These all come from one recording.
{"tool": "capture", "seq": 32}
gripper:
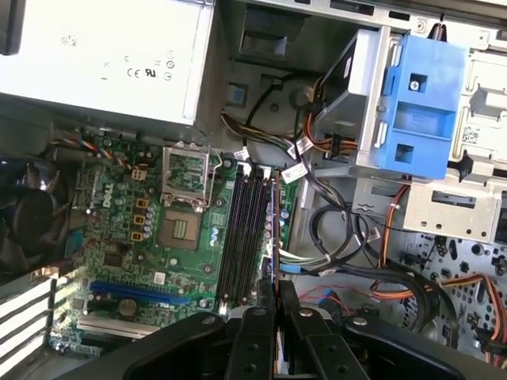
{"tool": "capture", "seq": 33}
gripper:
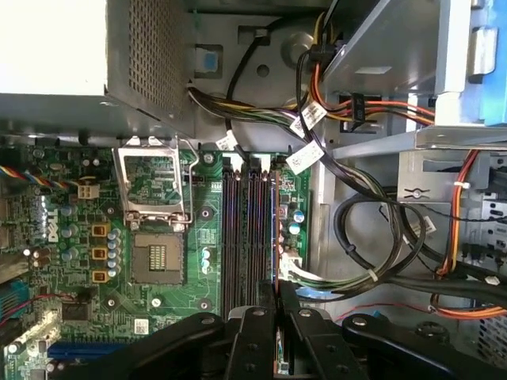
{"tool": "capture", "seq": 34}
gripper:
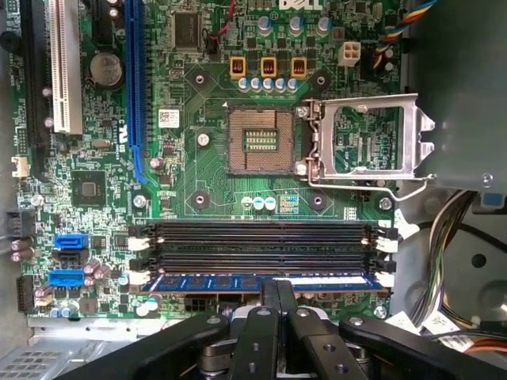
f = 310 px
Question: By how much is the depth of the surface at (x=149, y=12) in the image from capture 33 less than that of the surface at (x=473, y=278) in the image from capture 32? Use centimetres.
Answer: 12.4

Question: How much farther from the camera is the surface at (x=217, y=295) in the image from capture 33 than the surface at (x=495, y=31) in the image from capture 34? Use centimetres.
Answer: 12.5

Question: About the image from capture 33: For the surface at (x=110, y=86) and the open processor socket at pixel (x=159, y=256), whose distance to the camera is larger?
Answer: open processor socket at pixel (x=159, y=256)

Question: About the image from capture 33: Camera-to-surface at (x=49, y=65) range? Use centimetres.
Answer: 9.9

